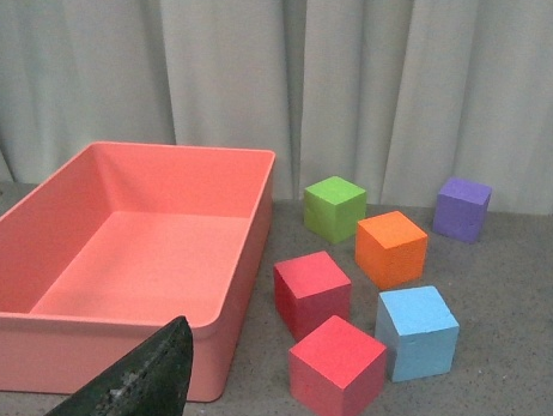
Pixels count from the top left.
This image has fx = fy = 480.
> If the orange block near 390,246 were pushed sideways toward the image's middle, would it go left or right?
left
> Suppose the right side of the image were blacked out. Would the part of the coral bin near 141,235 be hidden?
no
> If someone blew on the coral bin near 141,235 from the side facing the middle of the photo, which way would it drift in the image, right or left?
left
